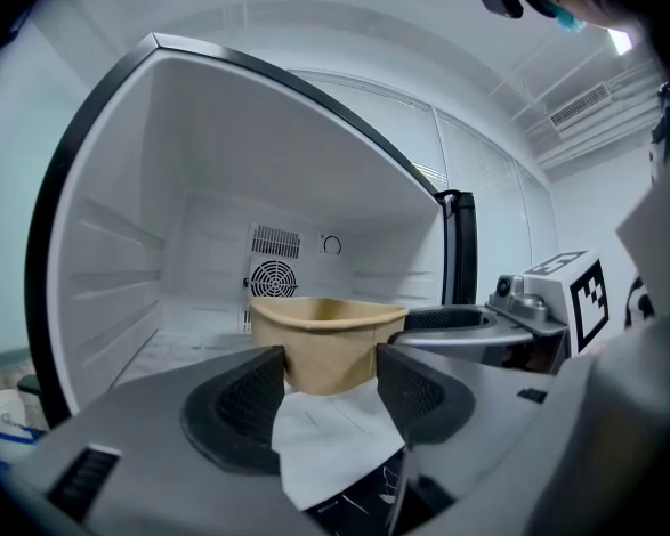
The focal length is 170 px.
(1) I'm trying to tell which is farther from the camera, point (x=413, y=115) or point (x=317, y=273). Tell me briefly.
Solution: Comparing point (x=317, y=273) and point (x=413, y=115), the more distant object is point (x=413, y=115).
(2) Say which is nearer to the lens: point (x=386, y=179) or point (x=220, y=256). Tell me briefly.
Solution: Checking point (x=386, y=179) against point (x=220, y=256), the one with less depth is point (x=386, y=179).
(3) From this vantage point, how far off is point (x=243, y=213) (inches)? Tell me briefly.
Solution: From the lens, point (x=243, y=213) is about 10.4 in away.
